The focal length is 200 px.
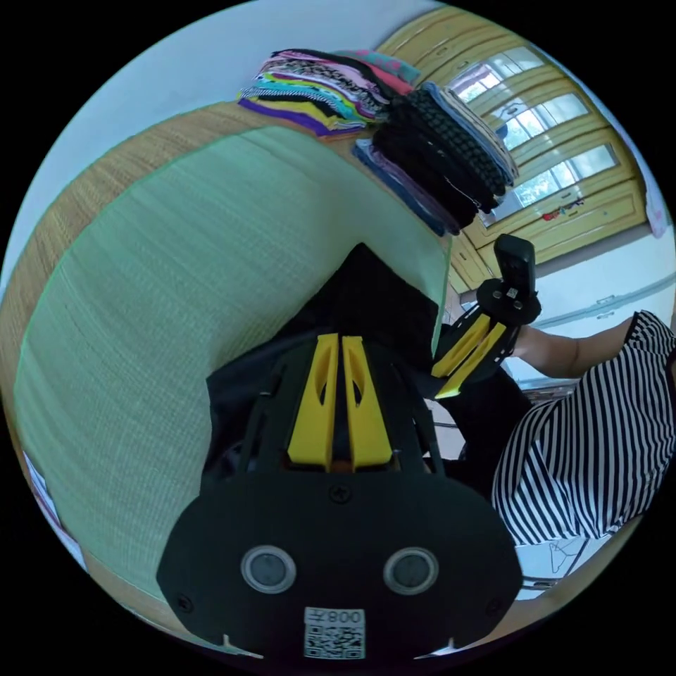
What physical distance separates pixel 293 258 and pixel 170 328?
0.307m

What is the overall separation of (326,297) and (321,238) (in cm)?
18.0

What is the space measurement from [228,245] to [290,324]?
232 mm

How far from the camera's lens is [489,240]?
1.545 m

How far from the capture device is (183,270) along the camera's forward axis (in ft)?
1.026

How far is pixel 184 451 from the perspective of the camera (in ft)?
0.865

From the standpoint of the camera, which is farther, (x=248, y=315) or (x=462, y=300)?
(x=462, y=300)

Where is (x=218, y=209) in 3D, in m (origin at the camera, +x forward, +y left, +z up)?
(0.361, 0.295, 0.327)

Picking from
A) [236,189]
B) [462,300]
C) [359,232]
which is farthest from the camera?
[462,300]

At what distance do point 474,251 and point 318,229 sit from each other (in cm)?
211.8

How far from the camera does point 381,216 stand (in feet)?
2.078

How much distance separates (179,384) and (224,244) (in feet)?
1.000

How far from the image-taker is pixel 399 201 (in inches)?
28.72

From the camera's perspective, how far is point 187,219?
32.1cm

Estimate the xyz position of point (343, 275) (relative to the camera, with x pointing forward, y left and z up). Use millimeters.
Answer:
(479, -10, 172)

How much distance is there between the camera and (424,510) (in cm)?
4.1

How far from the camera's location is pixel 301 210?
0.471m

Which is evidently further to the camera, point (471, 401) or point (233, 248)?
point (471, 401)

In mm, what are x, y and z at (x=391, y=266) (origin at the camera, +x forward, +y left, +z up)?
(592, -163, 248)

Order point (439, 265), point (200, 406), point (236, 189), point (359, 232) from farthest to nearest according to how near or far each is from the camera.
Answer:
point (439, 265) → point (359, 232) → point (236, 189) → point (200, 406)

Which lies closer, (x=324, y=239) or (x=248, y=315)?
(x=248, y=315)

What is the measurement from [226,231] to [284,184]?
0.837 feet

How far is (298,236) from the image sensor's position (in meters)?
0.454
